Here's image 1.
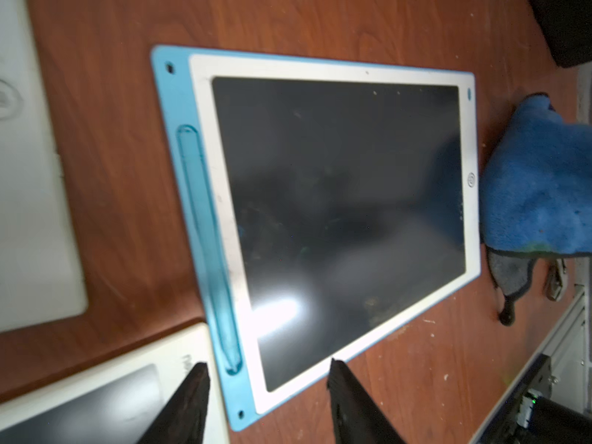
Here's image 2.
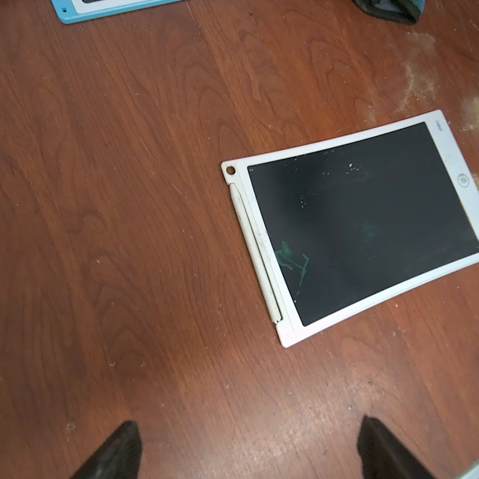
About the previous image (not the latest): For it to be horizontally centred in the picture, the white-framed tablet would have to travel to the right.
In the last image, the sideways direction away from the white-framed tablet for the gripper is left.
